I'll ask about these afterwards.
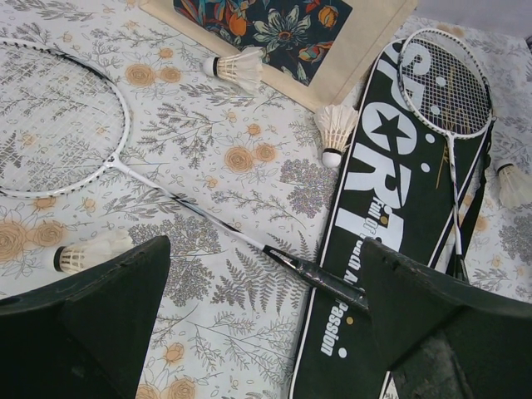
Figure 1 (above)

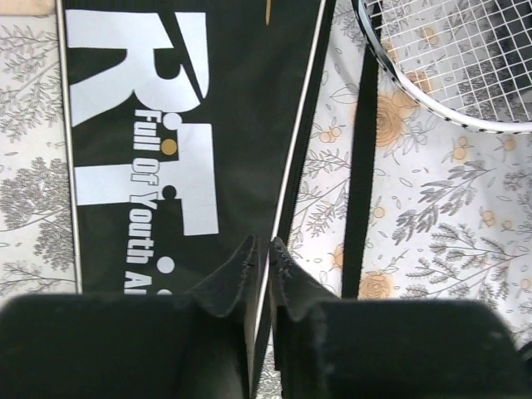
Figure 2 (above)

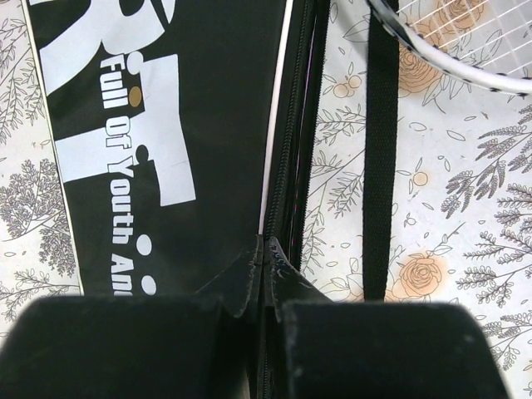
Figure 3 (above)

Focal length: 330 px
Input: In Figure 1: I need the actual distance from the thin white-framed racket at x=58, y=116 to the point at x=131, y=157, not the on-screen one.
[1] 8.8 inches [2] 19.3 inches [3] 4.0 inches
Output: 3
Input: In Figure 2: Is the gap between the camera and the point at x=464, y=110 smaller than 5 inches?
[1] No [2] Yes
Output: 1
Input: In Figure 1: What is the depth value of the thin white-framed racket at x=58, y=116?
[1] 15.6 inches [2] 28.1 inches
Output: 1
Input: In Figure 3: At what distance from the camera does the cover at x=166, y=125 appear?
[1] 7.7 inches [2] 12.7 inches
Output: 1
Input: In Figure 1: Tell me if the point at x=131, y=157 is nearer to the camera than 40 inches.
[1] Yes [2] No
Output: 1
